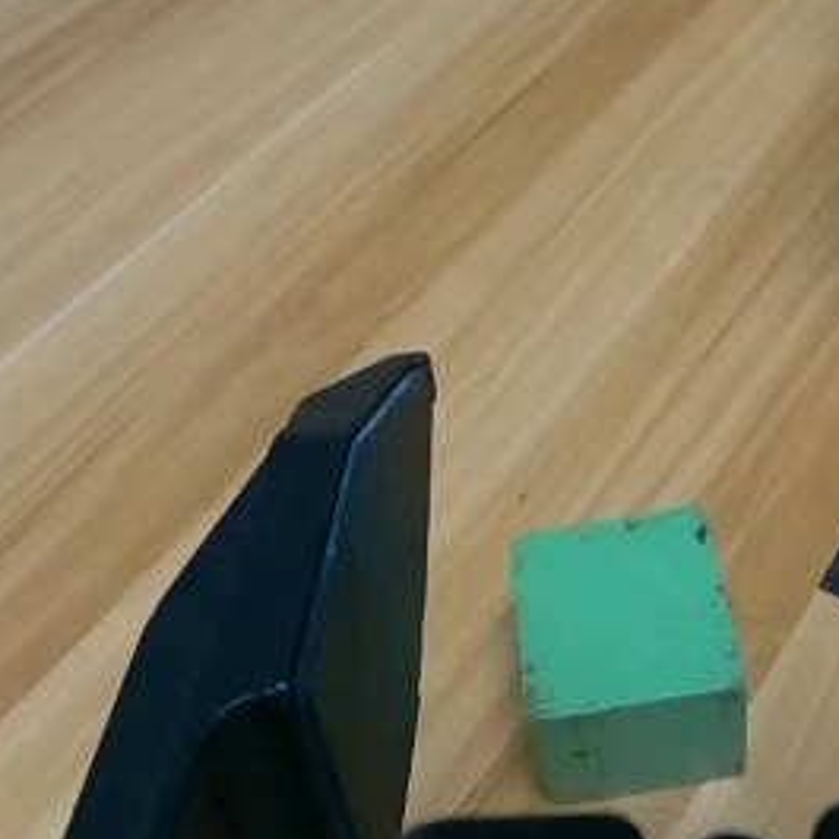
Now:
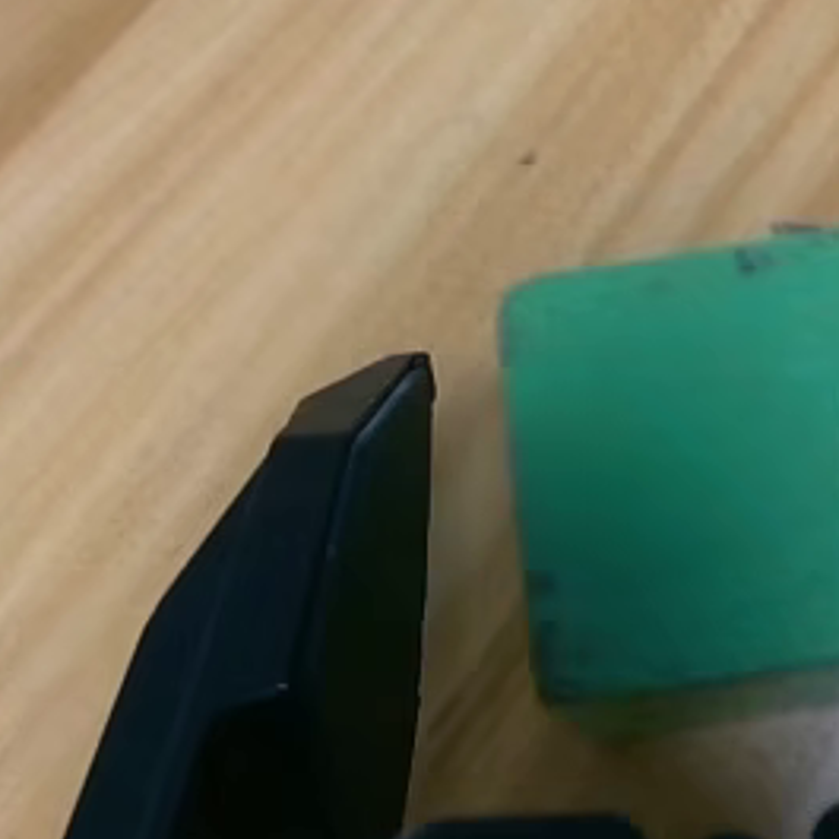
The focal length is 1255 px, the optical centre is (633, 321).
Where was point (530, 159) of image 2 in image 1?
[525, 496]
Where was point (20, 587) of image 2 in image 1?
hidden
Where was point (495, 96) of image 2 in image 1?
[503, 462]
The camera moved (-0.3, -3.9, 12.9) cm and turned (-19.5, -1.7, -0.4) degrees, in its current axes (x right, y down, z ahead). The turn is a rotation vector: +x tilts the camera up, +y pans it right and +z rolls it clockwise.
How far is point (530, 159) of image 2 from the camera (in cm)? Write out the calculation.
Same point in image 1: (525, 496)
Lens distortion: small
Without the rotation = (525, 496) rotated by (19.5, 1.7, 0.4) degrees = (562, 64)
Disparity in y = 64 − 159 = -95 px
Pixels from centre = 64 − 321 = -257 px
Depth = (focal length × move down − pixels from centre × move ahead) / disparity = (1255 × (-3.9) − (-257) × 12.9) / (-95) = (-4894.5 − (-3315.3)) / (-95) = -1579.2 / (-95) = 16.6 cm
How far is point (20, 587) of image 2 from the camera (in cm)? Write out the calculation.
Same point in image 1: hidden, so can't triangulate
Depth by eye ≈ 14.9 cm
